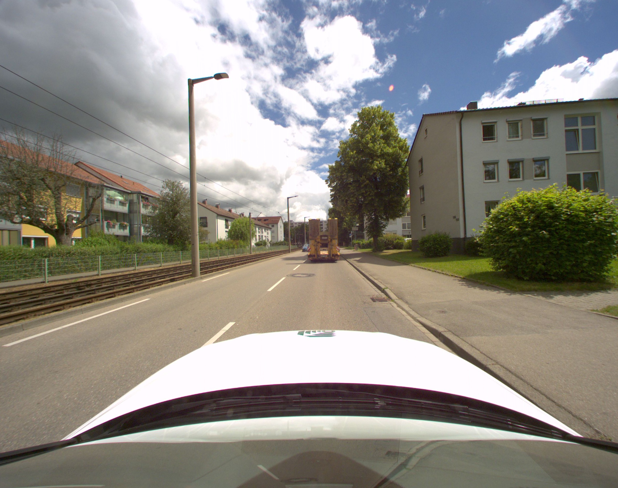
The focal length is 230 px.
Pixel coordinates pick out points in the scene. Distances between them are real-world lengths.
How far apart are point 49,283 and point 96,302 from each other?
7332 millimetres

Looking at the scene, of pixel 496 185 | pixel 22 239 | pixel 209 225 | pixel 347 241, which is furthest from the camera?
pixel 347 241

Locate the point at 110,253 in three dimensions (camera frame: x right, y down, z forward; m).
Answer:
(-14.61, 0.77, 16.61)

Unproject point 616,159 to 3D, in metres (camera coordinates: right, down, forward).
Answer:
(18.94, -5.12, 14.46)

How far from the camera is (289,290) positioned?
296 inches

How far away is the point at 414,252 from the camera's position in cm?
2028

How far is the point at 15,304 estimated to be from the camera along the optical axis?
21.3 ft

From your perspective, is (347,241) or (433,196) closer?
(433,196)

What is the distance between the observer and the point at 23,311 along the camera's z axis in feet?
18.2

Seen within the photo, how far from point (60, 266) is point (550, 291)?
2209 centimetres

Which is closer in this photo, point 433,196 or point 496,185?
point 496,185

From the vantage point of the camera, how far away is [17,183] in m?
12.3

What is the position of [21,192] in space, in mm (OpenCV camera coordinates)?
(-17099, -2894, 13531)

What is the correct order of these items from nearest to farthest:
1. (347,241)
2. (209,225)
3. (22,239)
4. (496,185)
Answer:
(496,185), (22,239), (209,225), (347,241)

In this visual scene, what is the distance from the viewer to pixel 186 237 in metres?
25.3

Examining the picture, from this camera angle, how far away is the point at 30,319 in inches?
199

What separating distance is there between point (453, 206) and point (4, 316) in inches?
800

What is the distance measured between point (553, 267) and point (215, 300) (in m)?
9.00

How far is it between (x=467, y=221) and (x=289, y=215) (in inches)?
1138

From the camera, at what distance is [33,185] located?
47.1 feet

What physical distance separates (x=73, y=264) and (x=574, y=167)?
105 ft

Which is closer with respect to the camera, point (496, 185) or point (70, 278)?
point (70, 278)

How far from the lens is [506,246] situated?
6732mm
